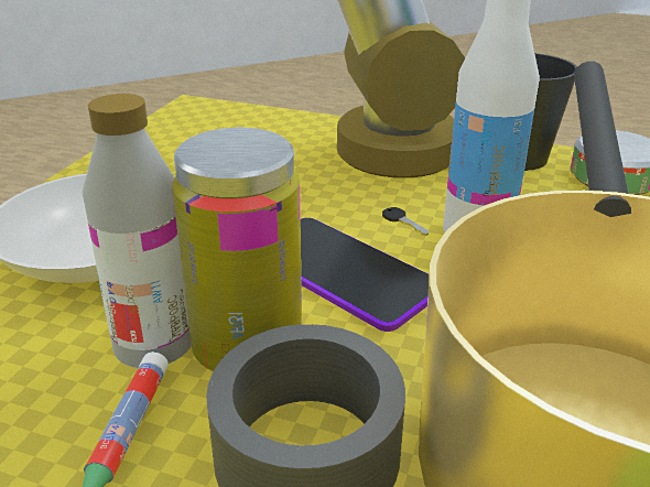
- Roughly how far is the phone at pixel (x=360, y=277) from the bottle at pixel (x=496, y=92) in the actual scene? Roughly is fine.
- A straight line from the phone at pixel (x=360, y=277) to the bottle at pixel (x=496, y=92) would be 0.17 m long.
- does the camera sit more than 0.8 m from the key at pixel (x=401, y=217)
- no
- Tell me if pixel (x=606, y=222) is nearer to the camera than 0.6 m.
- yes
- Please compare the bottle at pixel (x=496, y=92) and pixel (x=631, y=423) and say which is nearer to the camera.
- Checking the bottle at pixel (x=496, y=92) against pixel (x=631, y=423), the one with less depth is pixel (x=631, y=423).
- Please tell me the depth of pixel (x=180, y=285) as seen from the camera. Roughly is fine.
- From the lens, pixel (x=180, y=285) is about 0.42 m away.
- So how much further back is the phone at pixel (x=360, y=277) than pixel (x=257, y=437), then? Roughly is fine.
- The range offset of the phone at pixel (x=360, y=277) beyond pixel (x=257, y=437) is 0.18 m.
- Check if pixel (x=436, y=206) is closer to camera than pixel (x=174, y=109).
- yes
- Tell me how far into the scene pixel (x=337, y=285) sits, measured from the camera. Roughly is fine.
- In this image, the depth of pixel (x=337, y=285) is roughly 0.49 m.
